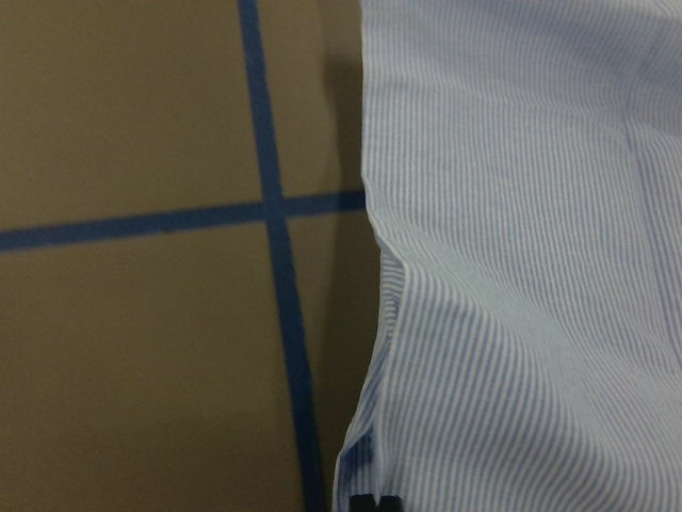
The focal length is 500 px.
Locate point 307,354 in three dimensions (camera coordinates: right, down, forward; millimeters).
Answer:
(-14, 39, 202)

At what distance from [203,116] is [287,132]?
41 millimetres

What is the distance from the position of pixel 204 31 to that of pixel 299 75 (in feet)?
0.181

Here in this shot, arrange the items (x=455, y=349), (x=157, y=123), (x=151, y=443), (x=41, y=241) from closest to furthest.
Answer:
(x=455, y=349) → (x=151, y=443) → (x=41, y=241) → (x=157, y=123)

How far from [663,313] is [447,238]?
0.330 ft

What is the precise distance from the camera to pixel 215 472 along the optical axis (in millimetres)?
186

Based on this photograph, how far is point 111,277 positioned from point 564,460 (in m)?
0.186

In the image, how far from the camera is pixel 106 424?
0.189 meters

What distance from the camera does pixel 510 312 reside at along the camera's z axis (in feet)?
0.615

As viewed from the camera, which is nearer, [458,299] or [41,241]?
[458,299]

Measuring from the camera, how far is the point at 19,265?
0.207 meters

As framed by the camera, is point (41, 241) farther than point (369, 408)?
Yes

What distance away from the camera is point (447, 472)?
0.538ft

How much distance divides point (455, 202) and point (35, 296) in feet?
0.592

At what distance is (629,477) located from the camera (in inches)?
6.68

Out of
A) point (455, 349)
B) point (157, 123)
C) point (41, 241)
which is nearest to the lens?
point (455, 349)

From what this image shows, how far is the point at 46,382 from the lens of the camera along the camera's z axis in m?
0.193

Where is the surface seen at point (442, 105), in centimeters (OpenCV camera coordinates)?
(4.8, -7.2, 23.3)

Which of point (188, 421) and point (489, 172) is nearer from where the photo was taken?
point (188, 421)

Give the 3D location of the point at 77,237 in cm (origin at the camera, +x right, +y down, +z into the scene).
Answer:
(-11.3, -0.9, 21.2)

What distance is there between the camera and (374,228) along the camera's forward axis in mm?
201

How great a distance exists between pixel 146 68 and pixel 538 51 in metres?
0.192

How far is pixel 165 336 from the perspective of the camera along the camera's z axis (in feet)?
0.659
